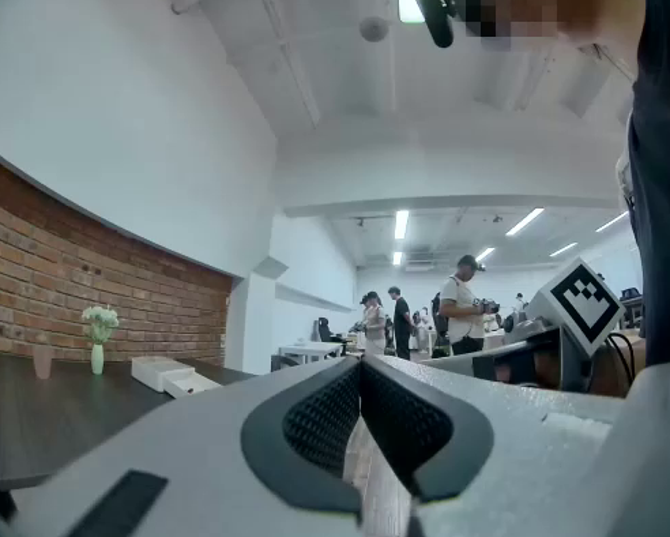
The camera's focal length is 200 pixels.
Q1. What's the camera depth reading for the spot at pixel 248,352?
A1. 1.65 m

Q2. Depth to the spot at pixel 218,183, please.
A2. 1.40 m

Q3. How distant is the spot at pixel 362,236 from the spot at pixel 248,352?
A3. 3.49 m

Q4. How much distance separates the camera from the spot at pixel 362,236?
A4. 4.55 m

Q5. Taking depth into account, what's the distance between the spot at pixel 240,346 and the spot at pixel 433,89?
A5. 3.12 m

